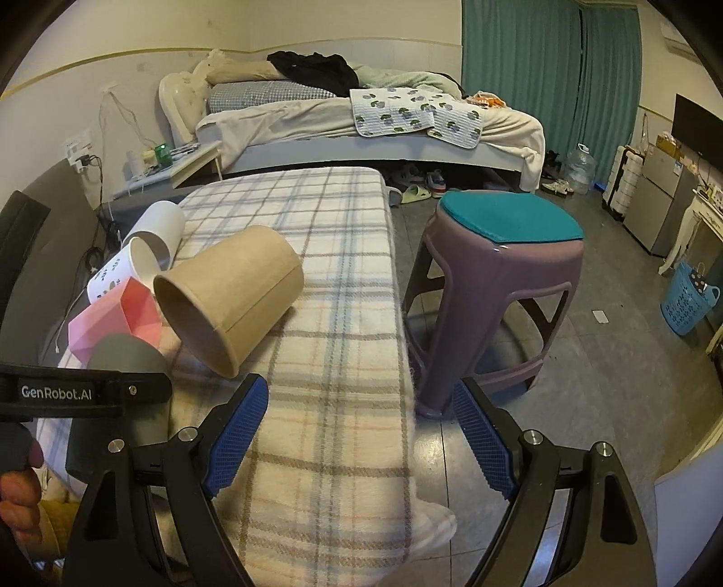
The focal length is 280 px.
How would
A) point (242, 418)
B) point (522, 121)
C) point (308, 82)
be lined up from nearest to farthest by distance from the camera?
point (242, 418) → point (522, 121) → point (308, 82)

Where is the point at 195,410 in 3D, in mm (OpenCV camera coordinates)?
(-117, 76, 162)

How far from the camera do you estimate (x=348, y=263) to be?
271mm

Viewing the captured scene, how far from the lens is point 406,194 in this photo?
4.825 ft

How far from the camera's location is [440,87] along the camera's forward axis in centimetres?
124.2

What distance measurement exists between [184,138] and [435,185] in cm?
147.2

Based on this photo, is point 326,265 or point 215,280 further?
point 326,265

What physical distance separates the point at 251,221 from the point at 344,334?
0.237m

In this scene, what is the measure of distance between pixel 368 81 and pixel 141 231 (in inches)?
70.66

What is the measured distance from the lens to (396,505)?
0.122m

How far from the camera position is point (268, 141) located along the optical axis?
1200mm

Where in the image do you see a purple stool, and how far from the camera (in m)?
(497, 280), 0.402 m

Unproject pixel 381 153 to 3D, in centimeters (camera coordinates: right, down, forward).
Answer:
(10.3, -74.9, 125.3)

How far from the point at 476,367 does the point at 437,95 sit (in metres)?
1.363

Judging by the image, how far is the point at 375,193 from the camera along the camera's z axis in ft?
1.282

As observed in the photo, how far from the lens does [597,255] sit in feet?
3.812

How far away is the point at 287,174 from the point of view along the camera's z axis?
473 mm

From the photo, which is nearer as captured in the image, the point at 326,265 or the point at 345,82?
the point at 326,265
